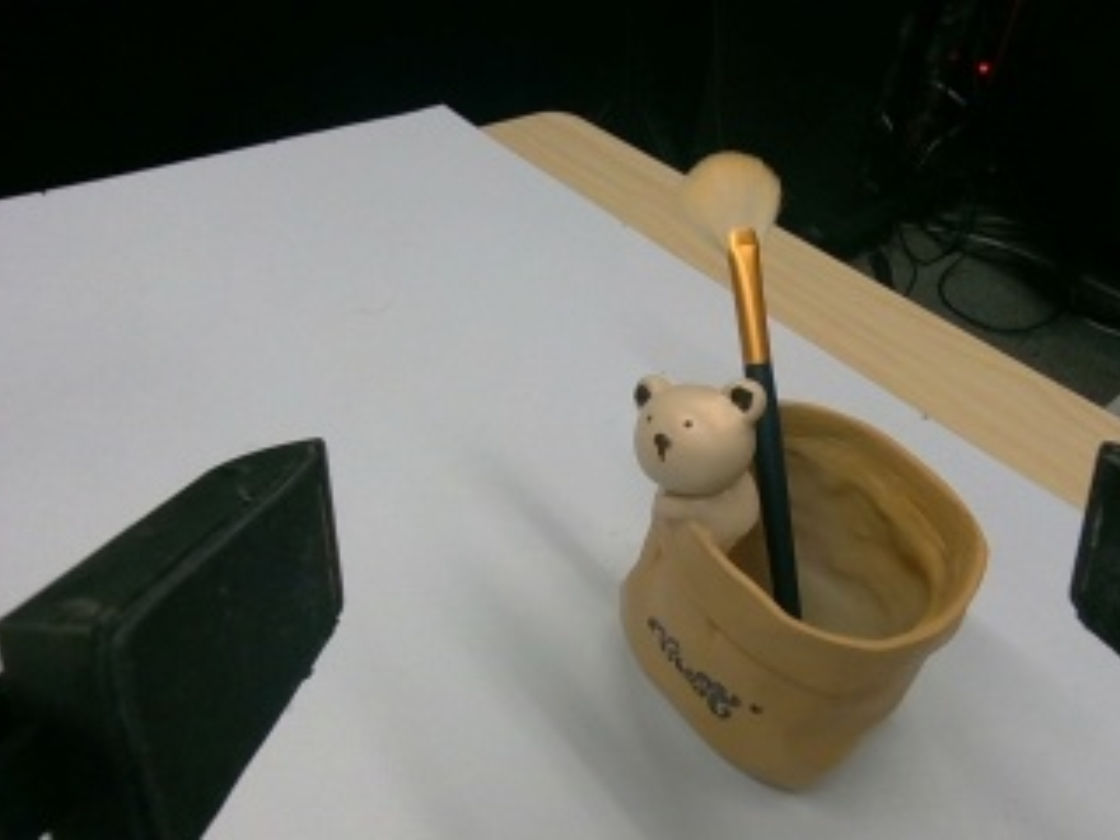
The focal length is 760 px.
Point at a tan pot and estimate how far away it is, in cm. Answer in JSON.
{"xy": [782, 687], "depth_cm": 17.2}
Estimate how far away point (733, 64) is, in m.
1.41
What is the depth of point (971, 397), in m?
0.36
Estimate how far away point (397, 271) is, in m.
0.38
